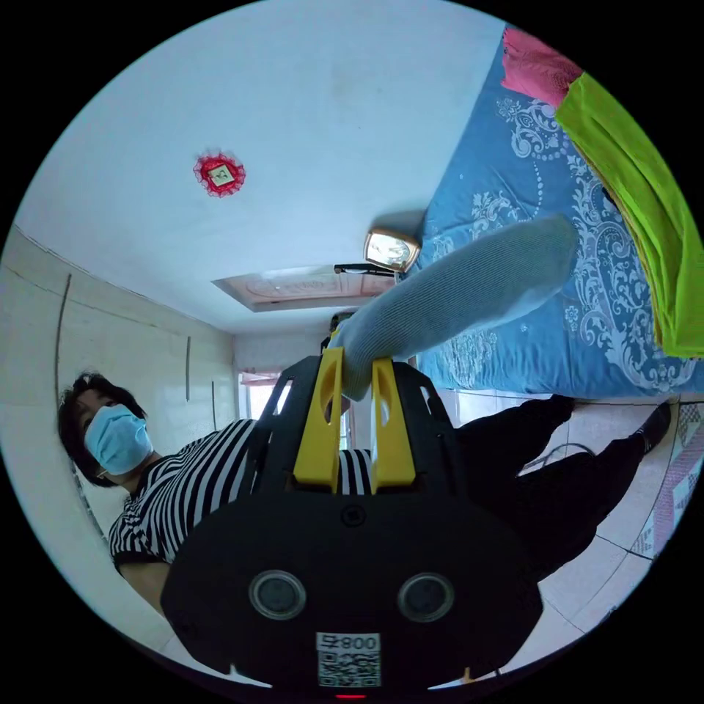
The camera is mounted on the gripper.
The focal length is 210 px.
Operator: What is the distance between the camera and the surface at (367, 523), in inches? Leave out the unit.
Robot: 1.7
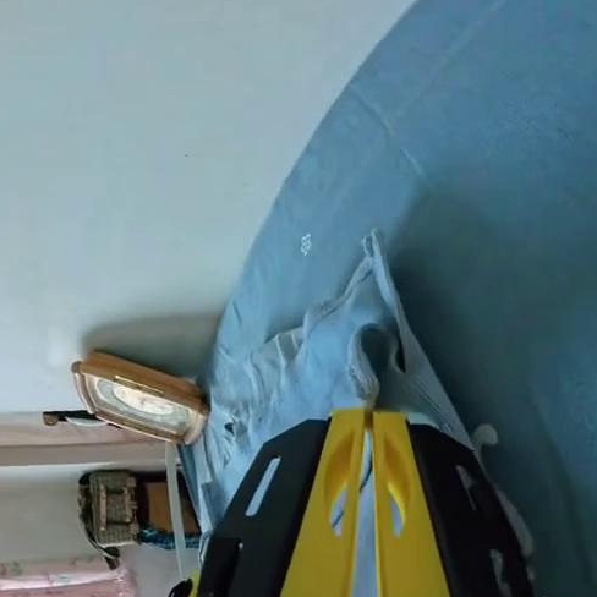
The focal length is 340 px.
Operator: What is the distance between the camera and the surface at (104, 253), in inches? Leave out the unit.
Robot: 25.4
